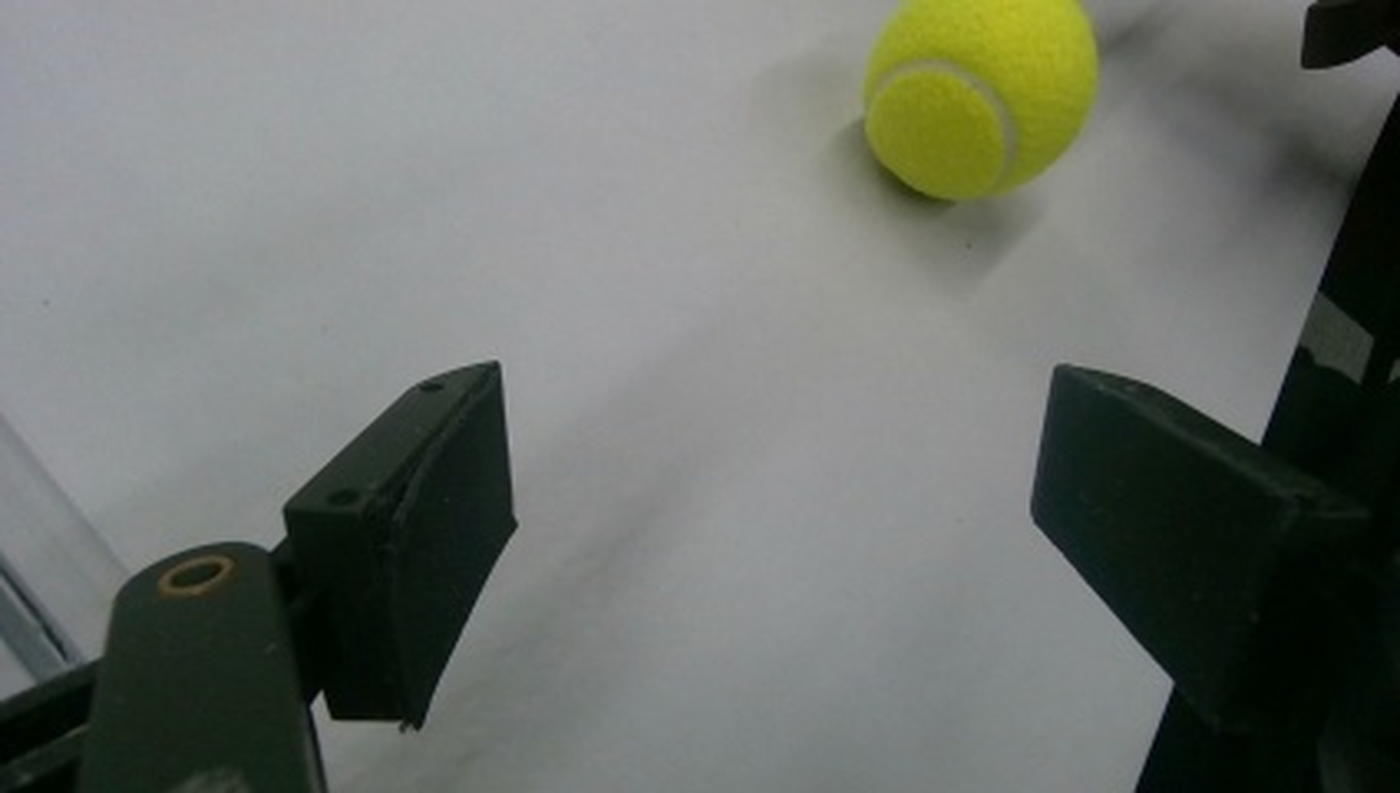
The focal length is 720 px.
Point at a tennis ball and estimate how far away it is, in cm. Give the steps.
Location: (985, 64)
Endpoints: (866, 100), (1091, 100)
Span in pixels = 1091 − 866 = 225 px
Physical span ≈ 6.1 cm
Depth = focal length × physical span ÷ span in pixels = 720 × 6.1 ÷ 225 = 19.5 cm
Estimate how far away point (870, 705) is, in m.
0.16
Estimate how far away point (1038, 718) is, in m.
0.17
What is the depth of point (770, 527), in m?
0.17
